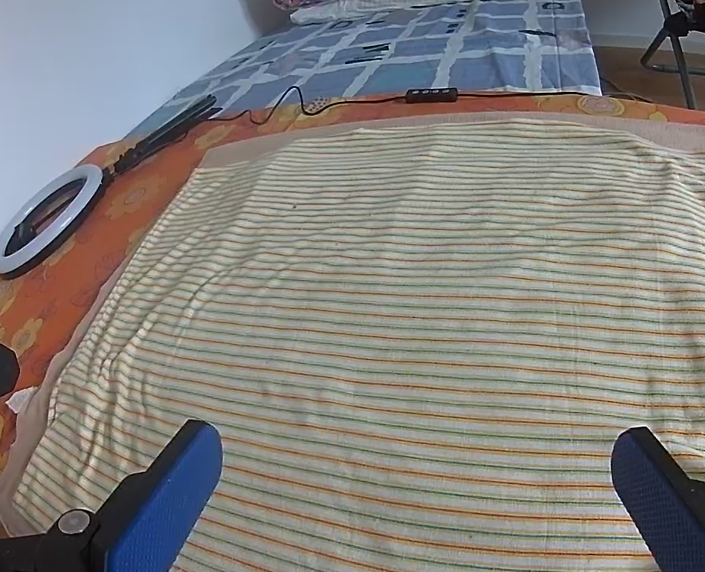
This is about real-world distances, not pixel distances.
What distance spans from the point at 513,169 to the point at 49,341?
51.4cm

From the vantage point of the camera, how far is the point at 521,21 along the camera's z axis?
88.0 centimetres

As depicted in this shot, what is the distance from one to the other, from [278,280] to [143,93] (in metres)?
0.924

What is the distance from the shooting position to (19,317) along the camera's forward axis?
508mm

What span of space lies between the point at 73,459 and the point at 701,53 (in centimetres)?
206.3

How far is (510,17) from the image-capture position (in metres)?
0.927

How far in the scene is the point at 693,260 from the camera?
0.280m

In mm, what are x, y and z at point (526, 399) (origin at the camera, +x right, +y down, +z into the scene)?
(98, 65, 250)

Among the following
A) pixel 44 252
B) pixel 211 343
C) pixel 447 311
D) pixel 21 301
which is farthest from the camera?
pixel 44 252

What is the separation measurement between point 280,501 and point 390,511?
0.213 ft

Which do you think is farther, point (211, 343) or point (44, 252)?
point (44, 252)

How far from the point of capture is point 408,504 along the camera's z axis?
0.227m

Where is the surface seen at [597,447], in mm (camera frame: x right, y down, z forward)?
(128, 87, 216)

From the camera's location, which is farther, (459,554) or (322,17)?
(322,17)

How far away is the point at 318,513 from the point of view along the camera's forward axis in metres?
0.238

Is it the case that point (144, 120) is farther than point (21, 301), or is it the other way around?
point (144, 120)

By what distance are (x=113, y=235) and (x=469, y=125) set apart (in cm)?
46.1

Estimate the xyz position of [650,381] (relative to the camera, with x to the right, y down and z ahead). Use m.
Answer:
(0.174, 0.057, 0.234)

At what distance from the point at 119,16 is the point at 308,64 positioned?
502 millimetres

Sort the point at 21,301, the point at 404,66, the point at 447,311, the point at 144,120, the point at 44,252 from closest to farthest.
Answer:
the point at 447,311 → the point at 21,301 → the point at 44,252 → the point at 404,66 → the point at 144,120

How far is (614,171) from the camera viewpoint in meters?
0.366

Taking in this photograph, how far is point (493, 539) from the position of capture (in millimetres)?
202

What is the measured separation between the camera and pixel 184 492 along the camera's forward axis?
3.32 inches
